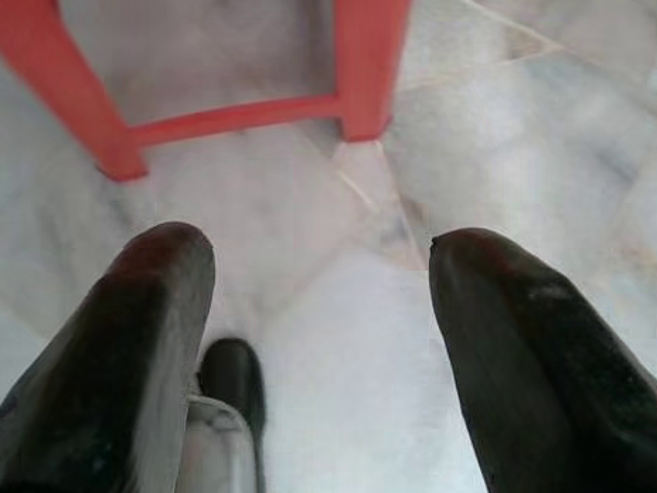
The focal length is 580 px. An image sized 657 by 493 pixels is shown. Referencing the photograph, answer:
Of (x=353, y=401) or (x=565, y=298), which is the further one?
(x=353, y=401)

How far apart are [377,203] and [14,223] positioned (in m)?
0.409

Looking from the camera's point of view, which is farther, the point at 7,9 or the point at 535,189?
the point at 535,189

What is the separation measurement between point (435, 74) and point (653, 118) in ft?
0.838

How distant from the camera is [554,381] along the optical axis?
0.211 ft

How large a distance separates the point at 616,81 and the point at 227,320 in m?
0.524

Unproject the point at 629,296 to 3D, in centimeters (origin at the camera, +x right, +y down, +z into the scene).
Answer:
(33.4, 5.5, 66.0)

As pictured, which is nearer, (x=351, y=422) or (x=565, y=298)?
(x=565, y=298)

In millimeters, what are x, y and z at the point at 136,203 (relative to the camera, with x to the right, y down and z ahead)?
(-217, -48, 630)

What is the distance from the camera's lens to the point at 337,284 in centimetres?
63.9

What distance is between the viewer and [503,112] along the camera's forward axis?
66.3cm

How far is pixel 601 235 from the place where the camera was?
0.661 m

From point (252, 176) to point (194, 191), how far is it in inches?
2.67

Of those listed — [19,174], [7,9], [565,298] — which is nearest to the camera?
[565,298]

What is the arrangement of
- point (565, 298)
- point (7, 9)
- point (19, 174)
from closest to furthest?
point (565, 298), point (7, 9), point (19, 174)

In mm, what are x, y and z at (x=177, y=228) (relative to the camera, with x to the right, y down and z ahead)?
(-25, -3, 93)

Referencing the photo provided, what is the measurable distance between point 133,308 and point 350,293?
0.576 metres

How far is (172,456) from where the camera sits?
75 millimetres

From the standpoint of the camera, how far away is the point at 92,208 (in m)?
0.626

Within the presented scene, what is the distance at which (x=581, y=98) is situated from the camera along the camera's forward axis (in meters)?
0.669

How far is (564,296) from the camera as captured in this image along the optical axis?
0.238 feet

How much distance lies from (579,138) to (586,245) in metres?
0.123

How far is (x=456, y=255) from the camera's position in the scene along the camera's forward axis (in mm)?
94
